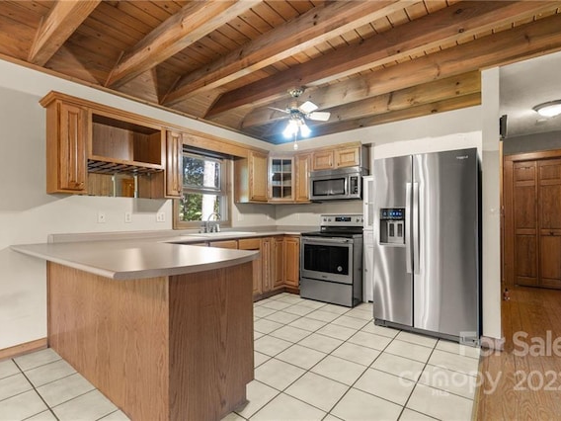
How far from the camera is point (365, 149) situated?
4.50 meters

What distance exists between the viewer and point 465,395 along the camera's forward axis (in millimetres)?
2018

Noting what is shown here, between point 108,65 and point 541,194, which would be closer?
point 108,65

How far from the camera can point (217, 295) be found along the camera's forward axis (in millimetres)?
1689

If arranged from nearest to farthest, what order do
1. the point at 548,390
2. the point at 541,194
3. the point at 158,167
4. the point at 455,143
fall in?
the point at 548,390 → the point at 158,167 → the point at 455,143 → the point at 541,194

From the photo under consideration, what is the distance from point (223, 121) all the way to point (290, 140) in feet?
4.54

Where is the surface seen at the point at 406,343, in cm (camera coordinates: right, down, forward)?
(115, 122, 284)

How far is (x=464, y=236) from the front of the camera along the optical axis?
9.21 feet

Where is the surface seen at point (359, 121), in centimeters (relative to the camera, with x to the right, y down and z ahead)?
(115, -132, 455)

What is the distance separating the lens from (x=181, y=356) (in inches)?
58.4

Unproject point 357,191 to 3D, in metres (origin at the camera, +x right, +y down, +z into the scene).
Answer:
(1.06, -0.27, 4.27)

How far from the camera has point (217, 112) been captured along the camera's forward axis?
405cm

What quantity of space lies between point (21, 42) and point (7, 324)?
2322 mm

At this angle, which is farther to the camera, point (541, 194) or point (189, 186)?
point (541, 194)

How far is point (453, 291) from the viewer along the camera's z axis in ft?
9.36

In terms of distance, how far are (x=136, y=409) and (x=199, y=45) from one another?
2936 mm

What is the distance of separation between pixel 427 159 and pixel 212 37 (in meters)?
2.31

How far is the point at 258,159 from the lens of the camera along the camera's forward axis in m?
4.71

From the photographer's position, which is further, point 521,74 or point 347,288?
point 347,288

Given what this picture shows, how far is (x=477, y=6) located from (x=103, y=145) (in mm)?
3420

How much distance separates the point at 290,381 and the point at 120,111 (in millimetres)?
2776

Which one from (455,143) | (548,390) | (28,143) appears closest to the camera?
(548,390)

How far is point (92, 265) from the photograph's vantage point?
143cm
